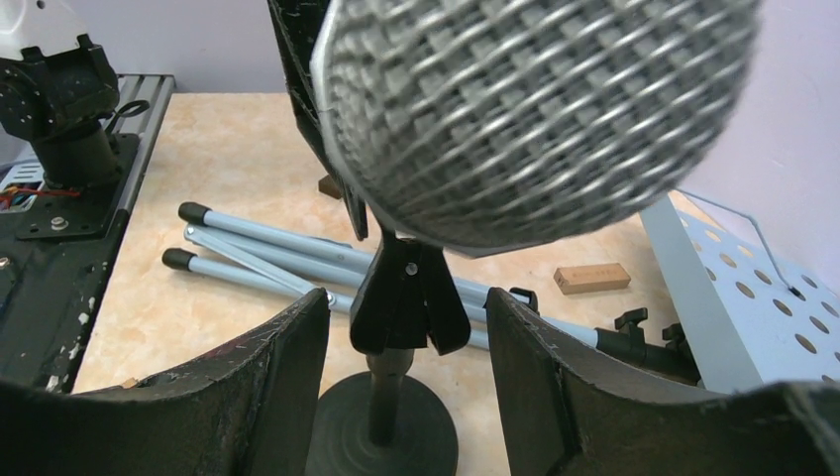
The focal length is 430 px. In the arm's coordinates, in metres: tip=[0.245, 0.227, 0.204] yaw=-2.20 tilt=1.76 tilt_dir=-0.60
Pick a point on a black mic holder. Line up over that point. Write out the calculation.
Black mic holder: pixel (383, 430)
Where the gripper would land: (408, 300)
Offset right in the image ~ 0.004 m
Offset up in the image ~ 0.032 m (measured parallel to the ground, though from here the point appears below the landing spot)
Image right, in the arm's axes = (cos(yaw), sin(yaw)) = (cos(-2.20), sin(-2.20)) = (-0.589, -0.808)
Image up, in the arm's axes = (-sin(yaw), cos(yaw)) = (0.808, -0.589)
Move = offset right * image right + offset up * image up = 0.004 * (-0.589, -0.808) + 0.032 * (0.808, -0.589) = (0.024, -0.022) m
Target = tip + move = (0.245, 0.227) + (0.024, -0.022) = (0.269, 0.205) m
Distance to move = sqrt(0.024**2 + (-0.022)**2) = 0.033 m
Lined up before moving (within 0.02 m)? 0.033 >= 0.02, so no
